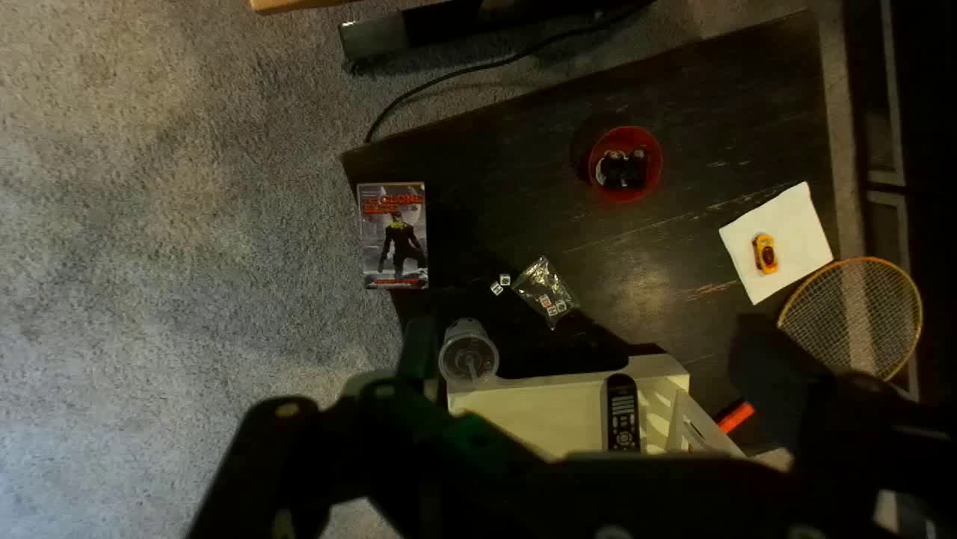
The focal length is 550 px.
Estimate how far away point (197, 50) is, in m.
1.161
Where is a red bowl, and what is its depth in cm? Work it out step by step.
Location: (629, 137)
Edge pixels: (625, 126), (625, 201)
Size in the image = 201 - 126 = 75 px
Real size ≈ 11.8 cm
Distance from the camera = focal length * real size / size in the image = 550 * 11.8 / 75 = 86.5 cm
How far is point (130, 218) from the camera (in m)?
1.248
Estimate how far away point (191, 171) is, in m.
1.227
